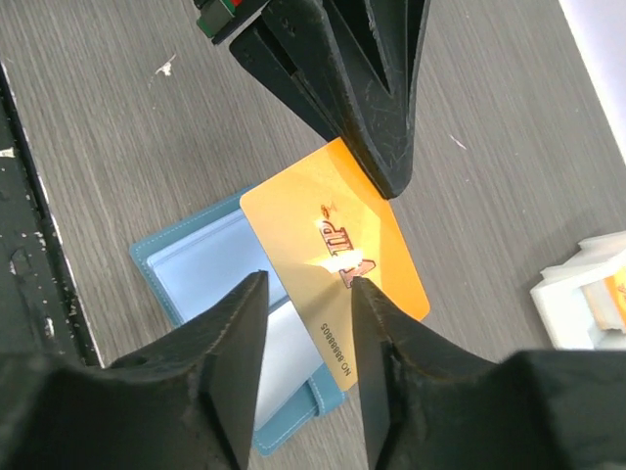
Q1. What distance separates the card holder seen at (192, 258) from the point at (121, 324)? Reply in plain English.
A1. The real-world distance between the card holder seen at (192, 258) and the point at (121, 324) is approximately 2.3 inches.

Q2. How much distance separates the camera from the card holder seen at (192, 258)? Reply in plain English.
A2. From where the picture was taken, the card holder seen at (192, 258) is about 10.9 inches away.

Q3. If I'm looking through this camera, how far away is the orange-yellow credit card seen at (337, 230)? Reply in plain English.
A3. Measured from the camera, the orange-yellow credit card seen at (337, 230) is 6.0 inches away.

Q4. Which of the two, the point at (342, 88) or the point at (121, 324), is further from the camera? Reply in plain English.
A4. Comparing the point at (342, 88) with the point at (121, 324), the object at greater depth is the point at (121, 324).

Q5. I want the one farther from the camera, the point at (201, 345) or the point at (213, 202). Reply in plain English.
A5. Between the point at (213, 202) and the point at (201, 345), the one that lies farther from the camera is the point at (213, 202).

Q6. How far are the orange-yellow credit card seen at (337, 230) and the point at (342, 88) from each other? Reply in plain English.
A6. From the orange-yellow credit card seen at (337, 230) to the point at (342, 88) it is 1.9 inches.

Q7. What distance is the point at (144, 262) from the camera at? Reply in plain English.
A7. The point at (144, 262) is at a depth of 10.5 inches.

